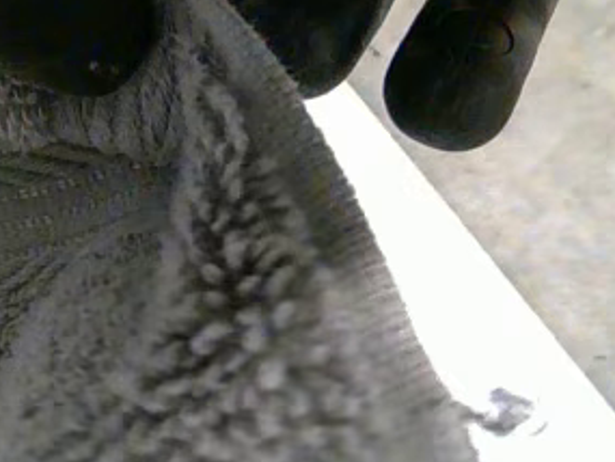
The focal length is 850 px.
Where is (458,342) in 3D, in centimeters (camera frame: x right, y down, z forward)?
(9.7, 7.2, 58.6)

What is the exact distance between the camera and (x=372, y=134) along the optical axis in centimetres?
69.7

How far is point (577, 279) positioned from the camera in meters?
0.673

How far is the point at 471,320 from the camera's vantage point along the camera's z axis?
2.014 ft

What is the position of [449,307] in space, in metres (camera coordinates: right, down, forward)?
(0.095, 0.051, 0.605)

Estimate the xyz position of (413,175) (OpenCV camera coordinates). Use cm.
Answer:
(8.3, -4.5, 70.1)

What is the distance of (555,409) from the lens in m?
0.619

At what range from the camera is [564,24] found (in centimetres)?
64.1

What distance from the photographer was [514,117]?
0.672m

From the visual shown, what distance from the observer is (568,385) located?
65.4 cm

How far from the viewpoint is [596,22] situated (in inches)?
24.82

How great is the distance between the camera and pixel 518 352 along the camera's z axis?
0.632 meters
